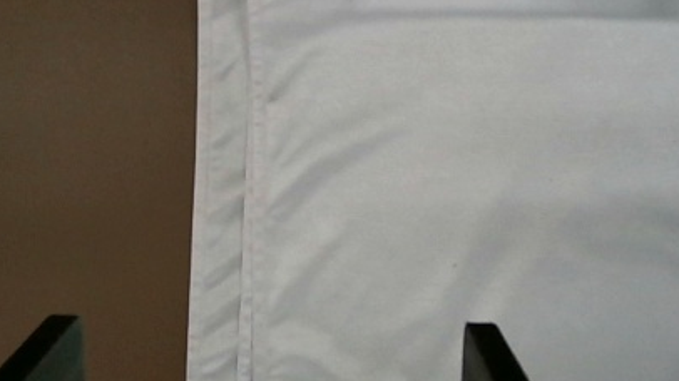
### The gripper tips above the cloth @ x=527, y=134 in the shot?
no

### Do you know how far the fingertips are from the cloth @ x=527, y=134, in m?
0.399 meters

